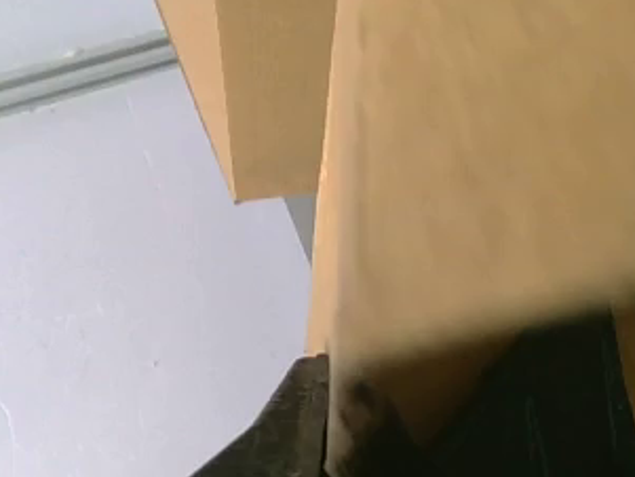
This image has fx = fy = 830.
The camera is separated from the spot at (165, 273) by 77 cm.
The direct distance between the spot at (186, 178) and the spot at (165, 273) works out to 10 cm.
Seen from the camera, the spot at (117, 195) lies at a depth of 80 cm.
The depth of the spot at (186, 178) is 81 cm.
